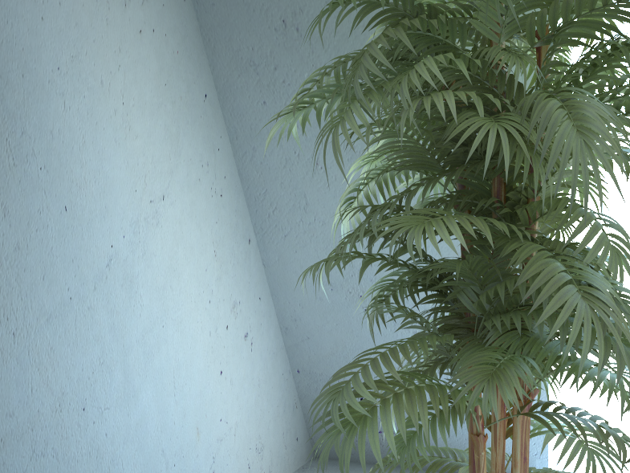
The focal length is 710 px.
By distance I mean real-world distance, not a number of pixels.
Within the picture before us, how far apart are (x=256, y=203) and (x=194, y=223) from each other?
0.42 metres

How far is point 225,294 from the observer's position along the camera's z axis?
102 inches

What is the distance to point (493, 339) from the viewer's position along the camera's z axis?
4.30 ft

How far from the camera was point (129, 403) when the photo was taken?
203 centimetres

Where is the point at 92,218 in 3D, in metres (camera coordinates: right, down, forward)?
(-0.58, -0.05, 1.87)

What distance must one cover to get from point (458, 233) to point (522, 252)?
136 mm

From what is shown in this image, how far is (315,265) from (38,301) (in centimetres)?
66

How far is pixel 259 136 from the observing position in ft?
8.49

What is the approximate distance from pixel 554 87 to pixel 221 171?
137 cm

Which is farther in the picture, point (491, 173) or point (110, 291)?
point (110, 291)

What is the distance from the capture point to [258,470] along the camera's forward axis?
290cm

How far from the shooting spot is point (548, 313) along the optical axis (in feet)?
3.32

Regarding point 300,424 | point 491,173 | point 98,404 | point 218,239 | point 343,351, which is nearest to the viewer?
point 491,173

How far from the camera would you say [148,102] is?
212 centimetres

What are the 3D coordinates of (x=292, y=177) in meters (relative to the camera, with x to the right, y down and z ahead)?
(-0.08, -0.22, 2.64)

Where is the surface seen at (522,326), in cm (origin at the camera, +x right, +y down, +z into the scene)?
(39, 17, 133)

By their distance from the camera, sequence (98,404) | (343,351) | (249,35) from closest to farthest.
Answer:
(98,404) < (249,35) < (343,351)

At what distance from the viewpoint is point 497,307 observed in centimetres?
131

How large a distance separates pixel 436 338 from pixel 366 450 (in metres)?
2.23

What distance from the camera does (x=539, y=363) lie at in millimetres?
1239

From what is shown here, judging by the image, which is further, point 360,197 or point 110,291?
point 110,291

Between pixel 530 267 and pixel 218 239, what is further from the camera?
pixel 218 239

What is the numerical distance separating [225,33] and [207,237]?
689 millimetres
